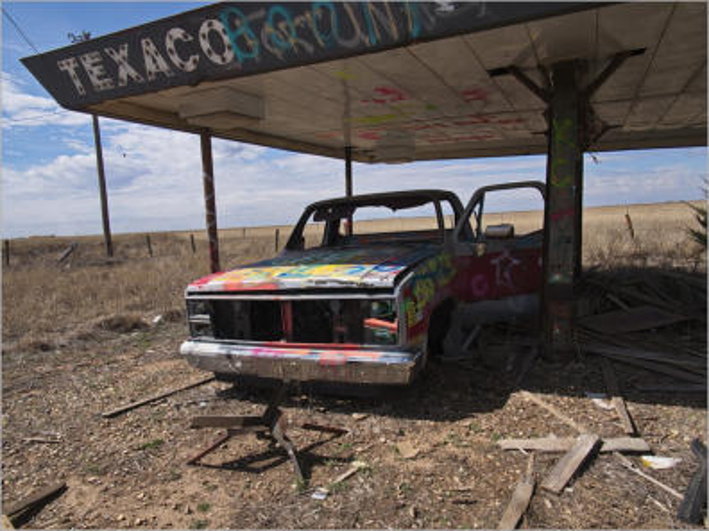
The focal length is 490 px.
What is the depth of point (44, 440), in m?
3.105
